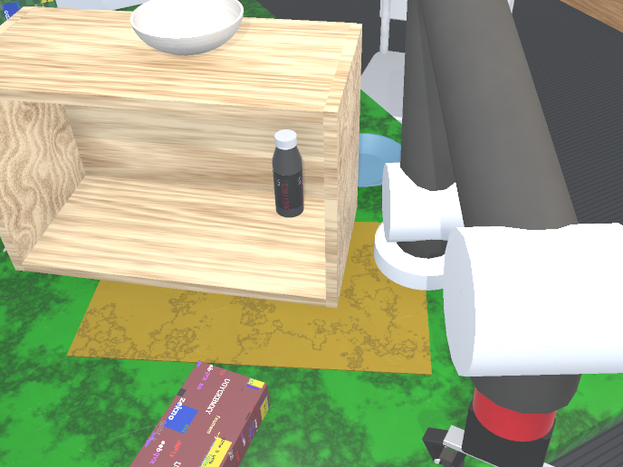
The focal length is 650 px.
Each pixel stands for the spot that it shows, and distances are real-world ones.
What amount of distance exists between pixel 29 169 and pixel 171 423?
0.434m

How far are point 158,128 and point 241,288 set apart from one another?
0.933 ft

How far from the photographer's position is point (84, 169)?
1.044m

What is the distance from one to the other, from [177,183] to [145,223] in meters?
0.100

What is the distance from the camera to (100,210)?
0.982m

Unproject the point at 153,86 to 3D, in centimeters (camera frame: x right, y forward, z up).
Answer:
(-17.0, 70.0, 15.8)

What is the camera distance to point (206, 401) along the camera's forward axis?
693mm

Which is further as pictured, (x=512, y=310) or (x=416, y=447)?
(x=416, y=447)

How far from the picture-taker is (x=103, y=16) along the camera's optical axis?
839 millimetres

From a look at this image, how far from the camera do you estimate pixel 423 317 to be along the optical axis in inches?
32.64

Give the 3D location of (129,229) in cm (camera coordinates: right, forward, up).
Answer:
(-26.5, 94.8, 0.6)

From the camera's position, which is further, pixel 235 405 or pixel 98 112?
pixel 98 112

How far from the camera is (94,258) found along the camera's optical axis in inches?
35.60

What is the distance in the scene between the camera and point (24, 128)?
87.6 centimetres

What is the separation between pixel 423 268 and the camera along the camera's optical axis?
84.5 cm

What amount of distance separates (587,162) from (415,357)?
2027 millimetres
